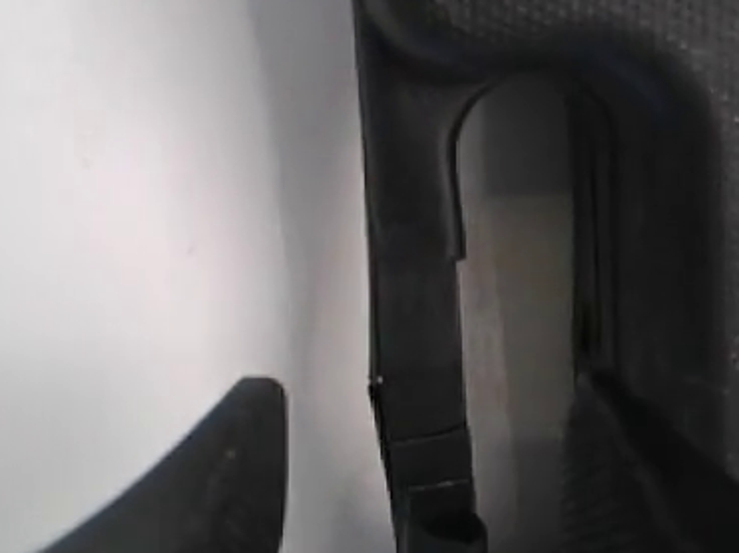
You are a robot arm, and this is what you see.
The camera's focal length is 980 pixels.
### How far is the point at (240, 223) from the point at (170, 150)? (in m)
0.020m.

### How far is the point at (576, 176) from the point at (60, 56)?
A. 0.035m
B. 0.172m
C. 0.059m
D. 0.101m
D

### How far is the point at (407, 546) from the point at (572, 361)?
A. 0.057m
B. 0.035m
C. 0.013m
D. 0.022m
A

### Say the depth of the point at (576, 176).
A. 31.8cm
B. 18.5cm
B

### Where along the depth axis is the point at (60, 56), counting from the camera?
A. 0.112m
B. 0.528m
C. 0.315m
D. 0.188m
D

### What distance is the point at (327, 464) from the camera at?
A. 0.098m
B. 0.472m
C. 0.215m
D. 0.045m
C

